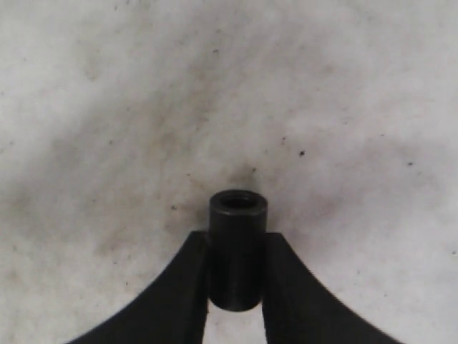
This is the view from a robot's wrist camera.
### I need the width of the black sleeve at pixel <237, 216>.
About 1.5 centimeters.

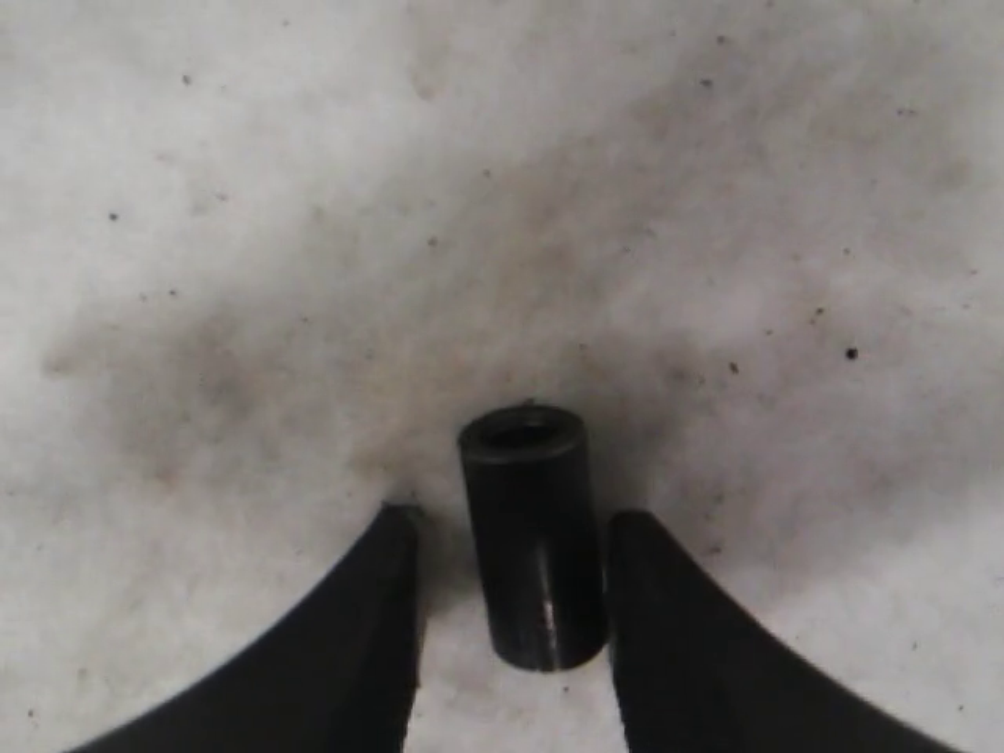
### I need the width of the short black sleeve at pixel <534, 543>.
About 1.7 centimeters.

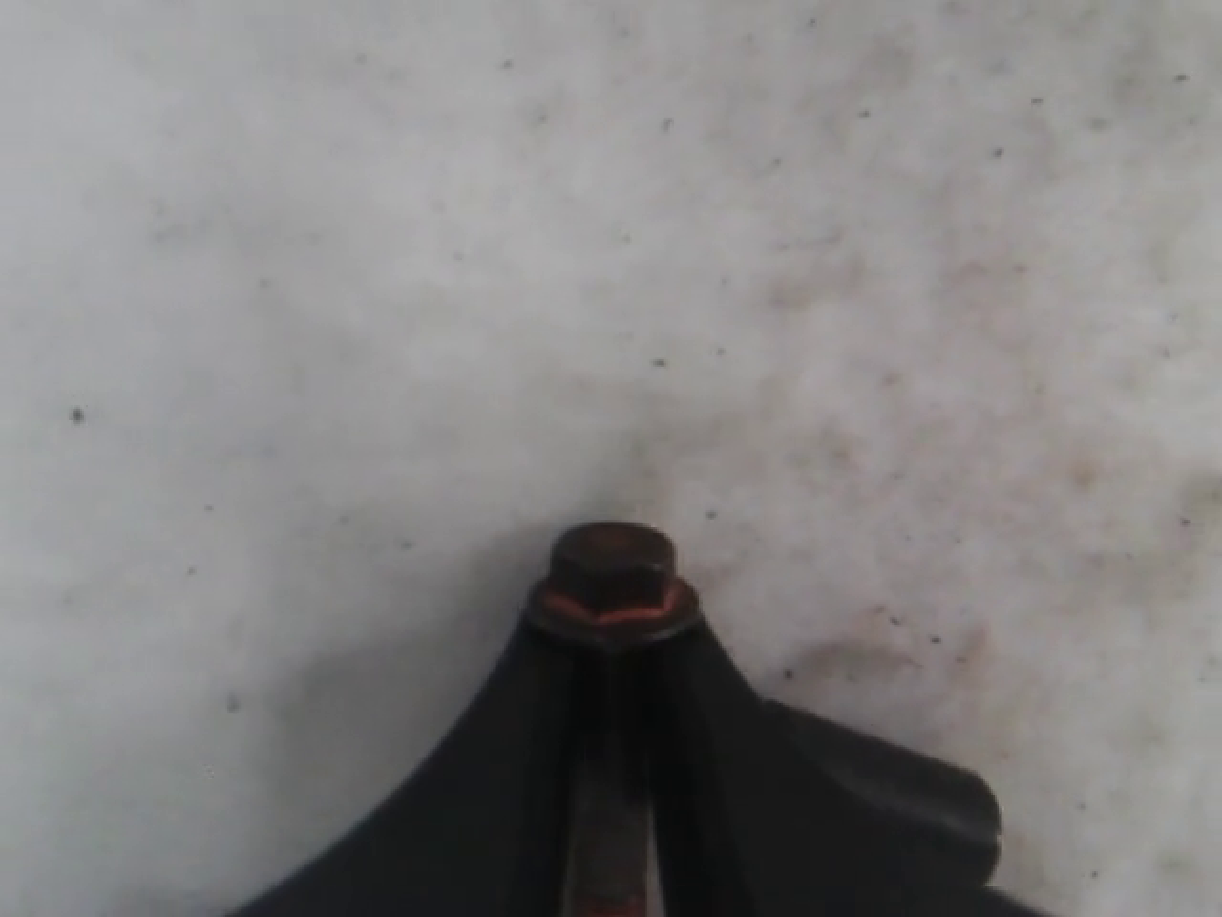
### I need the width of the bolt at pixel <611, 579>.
About 1.8 centimeters.

